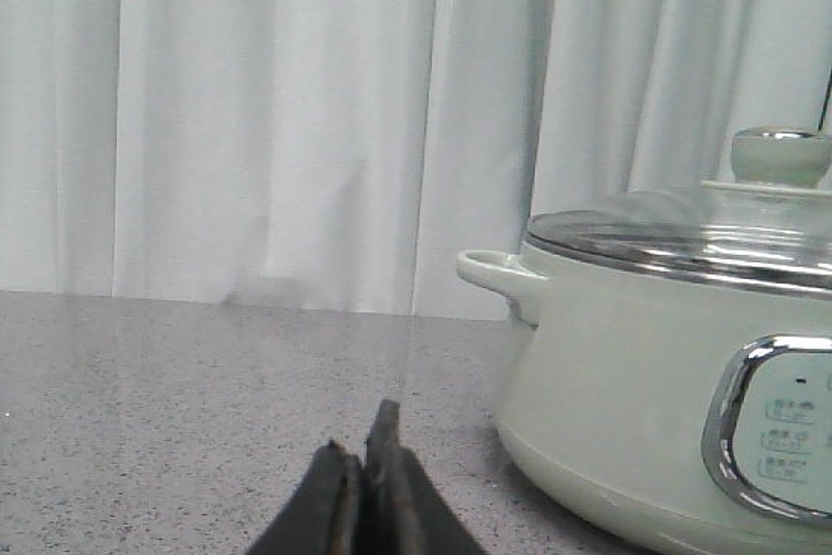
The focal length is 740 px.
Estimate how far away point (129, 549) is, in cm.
32.0
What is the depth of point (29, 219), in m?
0.766
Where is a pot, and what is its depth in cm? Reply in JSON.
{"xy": [676, 401], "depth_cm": 30.3}
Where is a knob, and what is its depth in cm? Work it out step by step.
Pixel: (770, 155)
Edge pixels: (780, 183), (784, 127)
Apparent span = √((784 - 780)² + (183 - 127)²) = 56 px
Real span ≈ 2.6 cm
Distance from the camera = focal length · real span / apparent span = 740 · 2.6 / 56 = 34.4 cm
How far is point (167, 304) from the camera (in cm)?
78.4
